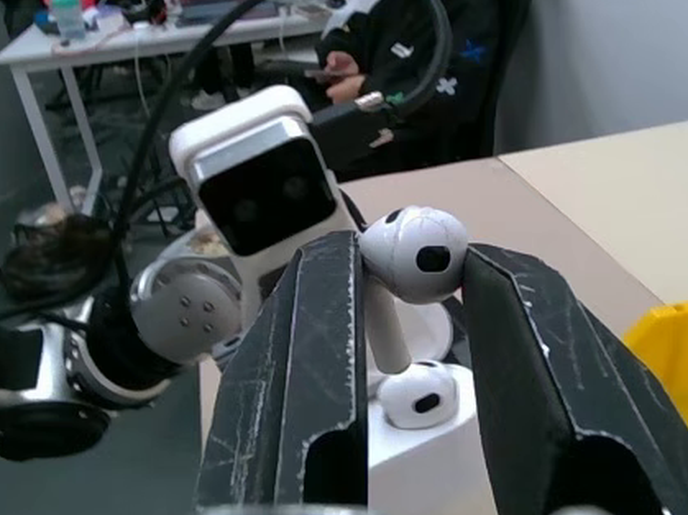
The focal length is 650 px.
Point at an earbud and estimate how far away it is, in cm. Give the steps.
Pixel: (412, 250)
Edge pixels: (413, 207), (413, 302)
Apparent span = 302 − 207 = 95 px
Actual span ≈ 1.5 cm
Distance from the camera = focal length × actual span ÷ apparent span = 650 × 1.5 ÷ 95 = 10.3 cm
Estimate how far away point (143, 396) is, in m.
0.355
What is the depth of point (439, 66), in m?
0.238
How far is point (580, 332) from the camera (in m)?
0.070
